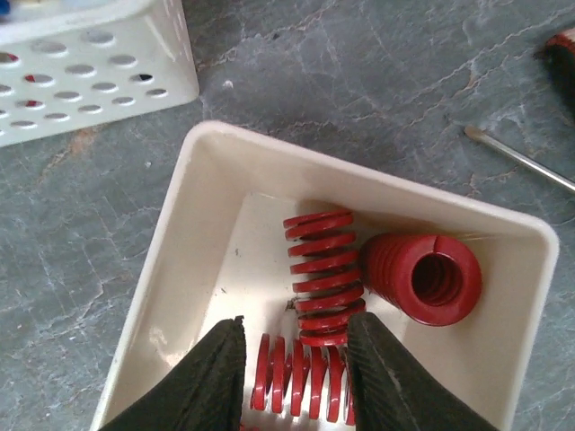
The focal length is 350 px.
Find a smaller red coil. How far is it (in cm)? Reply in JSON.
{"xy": [428, 274], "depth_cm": 12.7}
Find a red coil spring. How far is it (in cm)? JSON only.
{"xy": [334, 289], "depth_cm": 13.6}
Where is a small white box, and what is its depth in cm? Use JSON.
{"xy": [218, 262], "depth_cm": 15.8}
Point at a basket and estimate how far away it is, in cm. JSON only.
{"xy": [109, 60], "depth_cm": 11.4}
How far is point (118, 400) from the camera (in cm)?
9.4
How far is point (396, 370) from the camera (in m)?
0.061
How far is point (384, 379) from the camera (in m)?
0.062
